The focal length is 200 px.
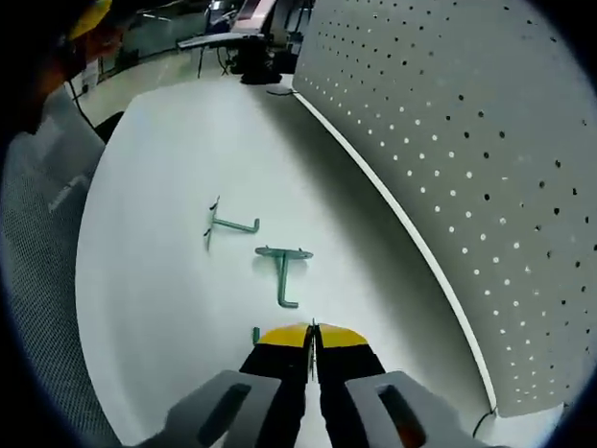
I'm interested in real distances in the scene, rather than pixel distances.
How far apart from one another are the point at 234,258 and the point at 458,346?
0.810ft

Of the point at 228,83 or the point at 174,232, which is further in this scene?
the point at 228,83

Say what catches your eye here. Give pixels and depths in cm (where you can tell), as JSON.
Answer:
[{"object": "pegboard", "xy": [469, 137], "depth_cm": 11.7}, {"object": "mesh chair", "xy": [37, 262]}]

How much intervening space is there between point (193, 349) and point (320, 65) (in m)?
0.413

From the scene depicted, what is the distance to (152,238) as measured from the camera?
0.486 ft

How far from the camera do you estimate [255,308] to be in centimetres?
13.8

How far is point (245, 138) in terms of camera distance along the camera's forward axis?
0.824 feet

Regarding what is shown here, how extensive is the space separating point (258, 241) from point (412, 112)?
0.201 m

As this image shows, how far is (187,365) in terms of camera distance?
101 millimetres

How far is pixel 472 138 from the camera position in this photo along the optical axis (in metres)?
0.114

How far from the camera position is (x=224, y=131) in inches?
9.98

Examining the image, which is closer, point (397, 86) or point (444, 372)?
point (444, 372)

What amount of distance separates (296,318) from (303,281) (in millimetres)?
31

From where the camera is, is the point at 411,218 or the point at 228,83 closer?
the point at 411,218

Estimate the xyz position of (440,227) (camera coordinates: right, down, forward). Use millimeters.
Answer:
(145, 3, 172)

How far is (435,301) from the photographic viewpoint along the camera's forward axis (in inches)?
6.53

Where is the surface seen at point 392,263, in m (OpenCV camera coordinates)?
(0.092, 0.039, 0.183)

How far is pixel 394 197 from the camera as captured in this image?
0.727ft
